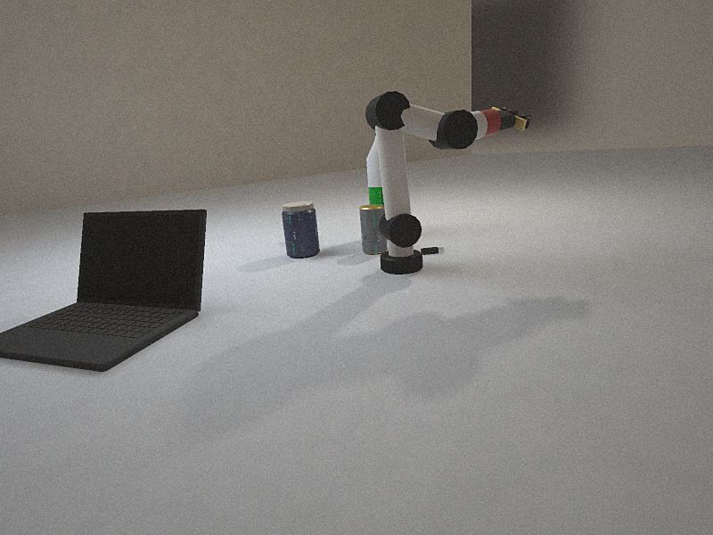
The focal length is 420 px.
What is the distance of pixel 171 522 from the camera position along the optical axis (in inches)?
13.47

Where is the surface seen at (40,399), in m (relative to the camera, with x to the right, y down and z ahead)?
(-0.401, 0.167, 0.540)

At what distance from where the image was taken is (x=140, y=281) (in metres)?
0.817

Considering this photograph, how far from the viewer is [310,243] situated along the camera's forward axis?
43.59 inches

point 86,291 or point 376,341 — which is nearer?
point 376,341

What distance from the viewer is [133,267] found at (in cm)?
82.6

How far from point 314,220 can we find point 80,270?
52.9 centimetres

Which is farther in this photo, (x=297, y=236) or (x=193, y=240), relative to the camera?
(x=297, y=236)

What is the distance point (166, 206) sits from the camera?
8.366 feet

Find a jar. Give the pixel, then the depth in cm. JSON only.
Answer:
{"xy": [300, 229], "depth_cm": 108.8}

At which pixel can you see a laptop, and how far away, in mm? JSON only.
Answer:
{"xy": [120, 291], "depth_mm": 832}

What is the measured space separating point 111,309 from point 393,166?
24.17 inches

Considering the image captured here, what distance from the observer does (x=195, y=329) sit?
0.716 m

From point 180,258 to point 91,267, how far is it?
0.735 ft

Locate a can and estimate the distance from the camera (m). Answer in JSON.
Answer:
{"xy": [372, 230], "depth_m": 1.073}

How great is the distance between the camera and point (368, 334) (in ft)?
2.117

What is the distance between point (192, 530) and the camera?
333 mm

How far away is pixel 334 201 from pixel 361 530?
1944 millimetres

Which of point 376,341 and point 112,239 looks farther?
point 112,239

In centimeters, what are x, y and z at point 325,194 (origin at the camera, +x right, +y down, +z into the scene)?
(-18.0, -42.6, 248.9)
